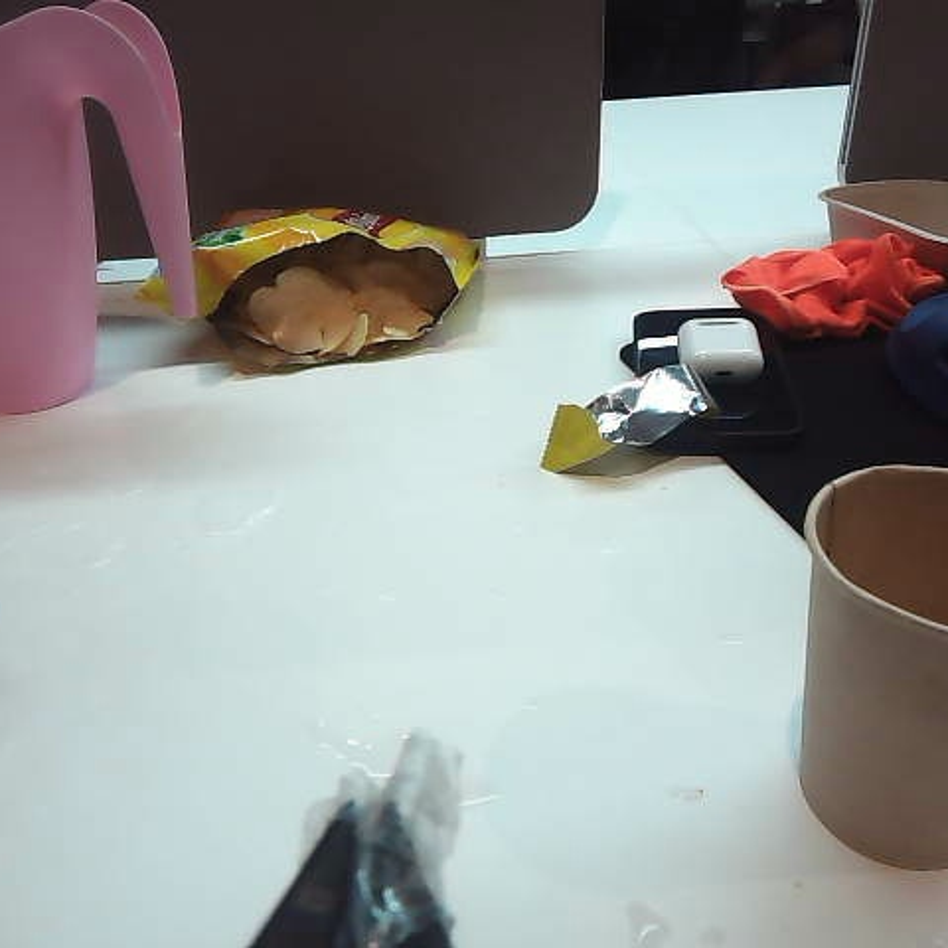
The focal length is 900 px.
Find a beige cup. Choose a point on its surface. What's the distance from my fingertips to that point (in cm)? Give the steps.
Where the fingertips would meet: at (369, 820), depth ≈ 9.6 cm
Beige cup: at (909, 710), depth ≈ 22.5 cm
Ahead = object depth − fingertip depth = 22.5 − 9.6 = 12.9 cm
Right of the fingertips ≈ 12.3 cm
Down from the fingertips ≈ 2.2 cm
Total distance = √(ahead² + right² + down²) = √(12.9² + 12.3² + 2.2²) = 18.0 cm
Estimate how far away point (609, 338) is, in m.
0.587
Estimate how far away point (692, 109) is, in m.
1.282
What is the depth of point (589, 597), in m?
0.360
